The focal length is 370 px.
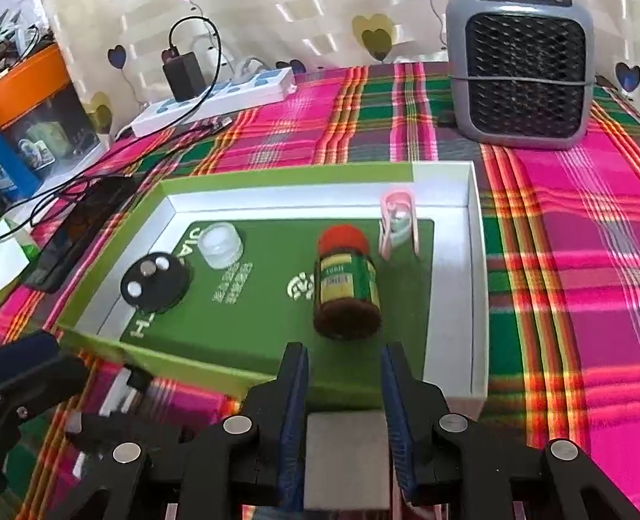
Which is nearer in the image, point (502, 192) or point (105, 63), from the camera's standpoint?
point (502, 192)

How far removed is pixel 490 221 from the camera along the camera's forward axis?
21.4 centimetres

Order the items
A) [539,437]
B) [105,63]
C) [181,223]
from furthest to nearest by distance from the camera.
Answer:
[105,63] → [181,223] → [539,437]

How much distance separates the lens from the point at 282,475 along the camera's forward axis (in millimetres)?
69

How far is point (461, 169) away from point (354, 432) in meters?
0.160

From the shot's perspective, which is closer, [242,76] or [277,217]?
[277,217]

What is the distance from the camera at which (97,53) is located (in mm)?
454

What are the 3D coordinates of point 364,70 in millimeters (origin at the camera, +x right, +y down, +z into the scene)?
(60, -266, 465)

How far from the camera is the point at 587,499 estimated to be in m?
0.047

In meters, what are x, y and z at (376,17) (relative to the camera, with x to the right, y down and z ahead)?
(0.074, -0.334, 0.423)

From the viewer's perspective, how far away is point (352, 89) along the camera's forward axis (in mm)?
421

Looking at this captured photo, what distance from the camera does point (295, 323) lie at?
0.194 m

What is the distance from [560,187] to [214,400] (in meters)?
0.260

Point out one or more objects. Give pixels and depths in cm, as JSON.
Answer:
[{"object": "white block", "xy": [346, 462], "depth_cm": 12.2}]

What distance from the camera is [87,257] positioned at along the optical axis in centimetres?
29.9

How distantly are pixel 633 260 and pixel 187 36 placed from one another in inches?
24.62

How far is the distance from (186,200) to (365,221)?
0.490ft

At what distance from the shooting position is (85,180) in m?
0.434
